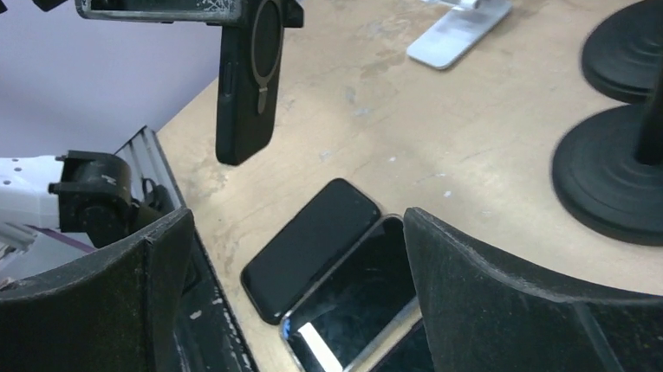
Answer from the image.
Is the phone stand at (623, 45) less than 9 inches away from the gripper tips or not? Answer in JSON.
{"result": false}
